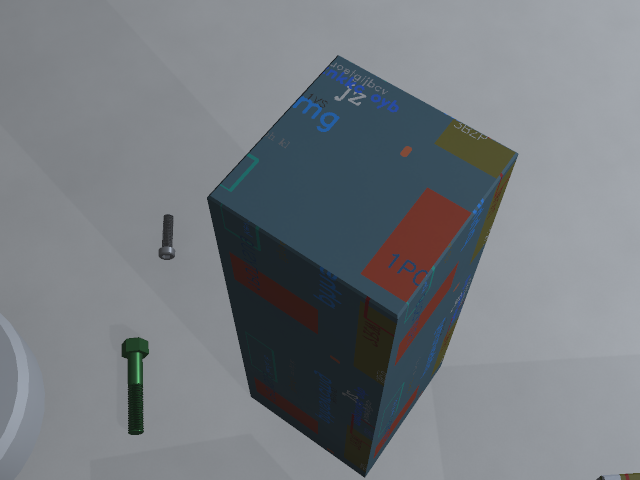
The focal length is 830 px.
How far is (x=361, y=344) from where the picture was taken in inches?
10.85

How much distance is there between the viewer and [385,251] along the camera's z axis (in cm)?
25.2

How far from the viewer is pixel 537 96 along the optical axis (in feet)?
1.74

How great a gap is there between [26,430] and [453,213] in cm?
25.6

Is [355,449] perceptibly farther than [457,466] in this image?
No

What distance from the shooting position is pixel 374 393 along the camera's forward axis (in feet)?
1.00

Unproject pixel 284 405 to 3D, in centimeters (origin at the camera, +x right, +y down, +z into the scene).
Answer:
(-1.7, 8.0, 40.3)

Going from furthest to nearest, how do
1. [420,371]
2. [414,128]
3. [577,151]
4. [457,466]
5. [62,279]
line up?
1. [577,151]
2. [62,279]
3. [457,466]
4. [420,371]
5. [414,128]

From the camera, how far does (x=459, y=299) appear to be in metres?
0.35

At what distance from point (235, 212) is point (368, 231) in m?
0.04

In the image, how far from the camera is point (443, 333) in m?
0.37

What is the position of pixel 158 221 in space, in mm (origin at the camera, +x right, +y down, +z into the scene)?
(-94, -11, 486)

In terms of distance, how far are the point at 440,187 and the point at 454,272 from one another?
1.61 inches

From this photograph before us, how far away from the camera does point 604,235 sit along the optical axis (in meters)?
0.48

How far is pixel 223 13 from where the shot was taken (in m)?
0.56

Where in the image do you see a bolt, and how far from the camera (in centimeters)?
[135, 381], 42.8 centimeters

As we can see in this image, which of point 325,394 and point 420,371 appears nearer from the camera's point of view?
point 325,394

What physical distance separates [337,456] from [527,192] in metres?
0.20
